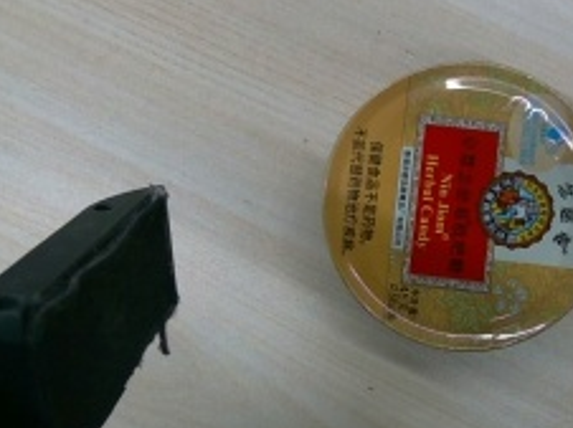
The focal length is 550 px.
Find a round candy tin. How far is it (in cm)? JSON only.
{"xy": [467, 206], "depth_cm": 12.5}
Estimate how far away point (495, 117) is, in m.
0.126
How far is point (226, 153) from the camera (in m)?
0.156
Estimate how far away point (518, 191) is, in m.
0.125
